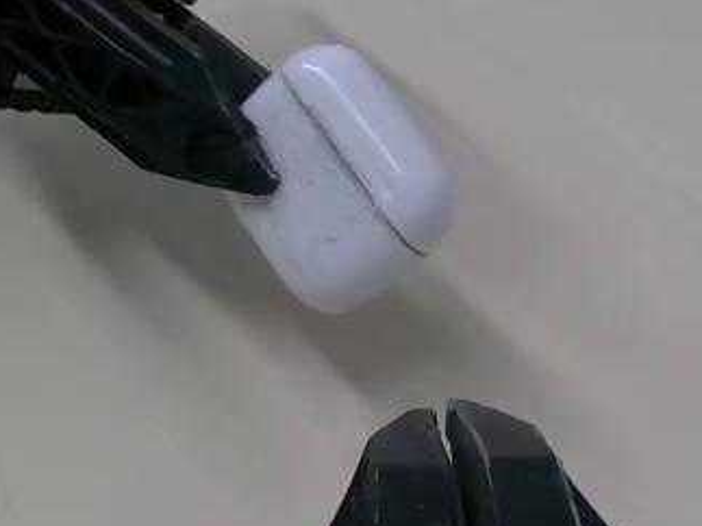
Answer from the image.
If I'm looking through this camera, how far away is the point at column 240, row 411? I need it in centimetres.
22.9 cm

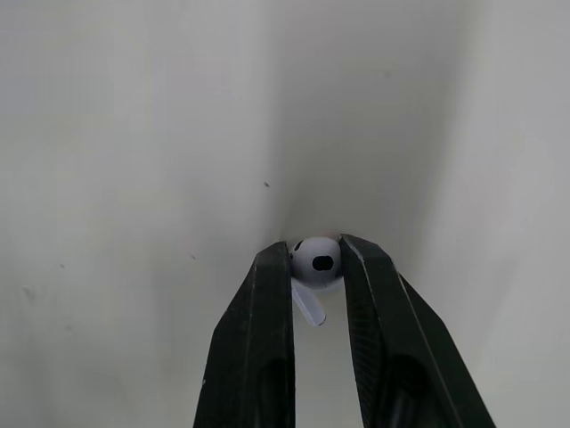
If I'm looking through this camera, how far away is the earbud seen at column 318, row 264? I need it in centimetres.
9.4 cm

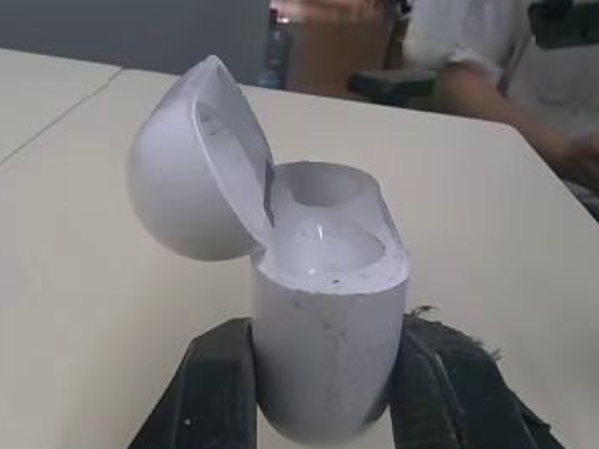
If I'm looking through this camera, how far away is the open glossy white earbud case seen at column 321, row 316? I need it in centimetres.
7.8 cm

